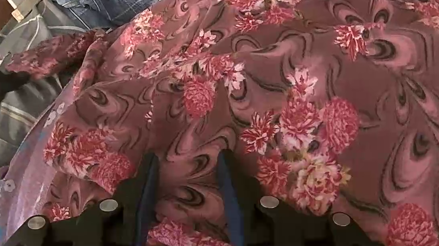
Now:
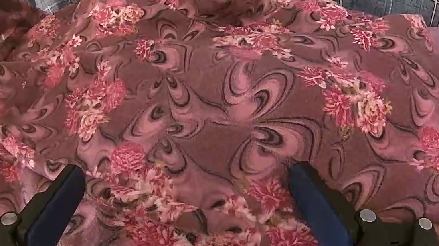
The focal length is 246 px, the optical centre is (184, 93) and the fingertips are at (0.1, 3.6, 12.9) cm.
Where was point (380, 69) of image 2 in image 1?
out of view
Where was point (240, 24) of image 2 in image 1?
out of view
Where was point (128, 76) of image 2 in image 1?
[353, 91]
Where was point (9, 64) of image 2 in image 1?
[110, 86]
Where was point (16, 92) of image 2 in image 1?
[141, 131]
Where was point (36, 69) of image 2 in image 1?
[164, 90]
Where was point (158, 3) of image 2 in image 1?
out of view
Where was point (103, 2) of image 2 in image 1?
out of view
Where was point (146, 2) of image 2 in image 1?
out of view
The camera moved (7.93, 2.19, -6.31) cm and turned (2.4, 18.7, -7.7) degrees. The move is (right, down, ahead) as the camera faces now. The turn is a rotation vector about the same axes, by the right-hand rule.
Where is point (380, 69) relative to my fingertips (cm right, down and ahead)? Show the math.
Same point in image 1: out of view, so can't triangulate
Depth by eye ≈ 12.7 cm
Right of the camera ≈ 13.3 cm
Down from the camera ≈ -1.6 cm
Offset = (right, down, depth) - fingertips = (13.3, -1.6, 12.7) - (0.1, 3.6, 12.9) = (13.2, -5.2, -0.2) cm
Between the fingers? no
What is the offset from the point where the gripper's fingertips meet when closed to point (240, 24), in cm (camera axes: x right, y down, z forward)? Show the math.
Same point in image 1: out of view, so can't triangulate
Depth by eye ≈ 20.4 cm
Right of the camera ≈ 4.9 cm
Down from the camera ≈ -6.0 cm
Offset = (right, down, depth) - fingertips = (4.9, -6.0, 20.4) - (0.1, 3.6, 12.9) = (4.8, -9.6, 7.5) cm
Between the fingers? no
